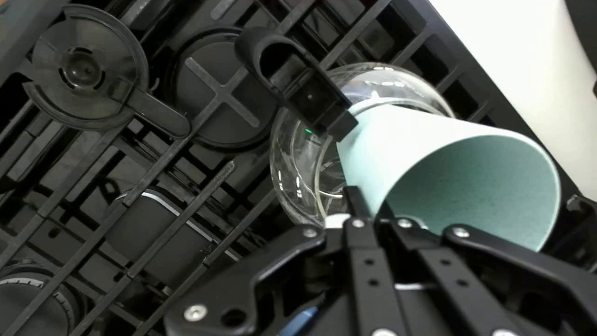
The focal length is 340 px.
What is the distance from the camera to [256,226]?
0.385 meters

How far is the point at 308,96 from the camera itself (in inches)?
8.16

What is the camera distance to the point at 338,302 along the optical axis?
9.1 centimetres

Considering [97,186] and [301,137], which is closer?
[301,137]

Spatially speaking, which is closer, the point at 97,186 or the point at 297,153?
the point at 297,153

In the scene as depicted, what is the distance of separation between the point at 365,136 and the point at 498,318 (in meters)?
0.130

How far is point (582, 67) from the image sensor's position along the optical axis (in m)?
0.388

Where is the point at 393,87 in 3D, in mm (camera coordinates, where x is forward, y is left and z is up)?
(235, -64, 57)

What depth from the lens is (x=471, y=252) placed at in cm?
11.3

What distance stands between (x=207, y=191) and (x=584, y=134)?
1.440 feet

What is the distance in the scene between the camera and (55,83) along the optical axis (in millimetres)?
293

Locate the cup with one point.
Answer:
(447, 172)

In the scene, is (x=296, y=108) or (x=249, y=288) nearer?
(x=249, y=288)

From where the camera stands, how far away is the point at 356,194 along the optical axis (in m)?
0.156

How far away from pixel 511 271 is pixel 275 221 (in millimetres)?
301

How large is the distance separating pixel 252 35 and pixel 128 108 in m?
0.153

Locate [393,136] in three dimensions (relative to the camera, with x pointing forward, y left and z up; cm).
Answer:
(16.6, -4.5, 1.6)

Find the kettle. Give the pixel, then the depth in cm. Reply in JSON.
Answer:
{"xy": [299, 172], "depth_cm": 26.7}

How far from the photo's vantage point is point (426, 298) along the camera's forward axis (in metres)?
0.092
